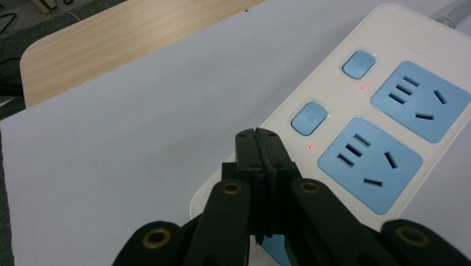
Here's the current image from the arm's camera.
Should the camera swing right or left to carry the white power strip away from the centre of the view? left
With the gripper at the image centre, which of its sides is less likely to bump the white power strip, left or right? left
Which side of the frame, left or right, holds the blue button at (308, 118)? right
